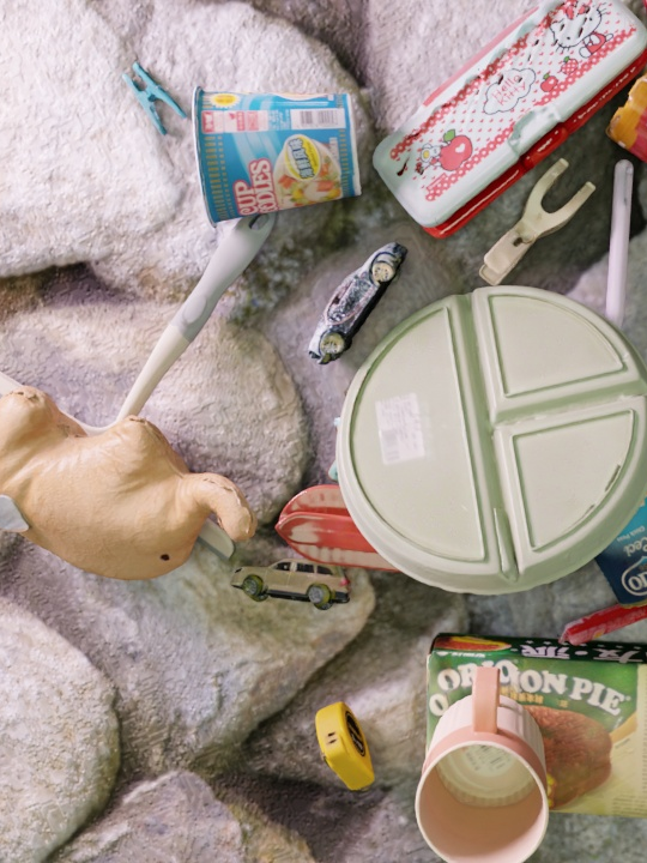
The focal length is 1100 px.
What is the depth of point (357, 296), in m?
0.79
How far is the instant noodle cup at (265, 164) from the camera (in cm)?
77.8
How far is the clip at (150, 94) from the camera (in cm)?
82.1
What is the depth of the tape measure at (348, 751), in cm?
82.8
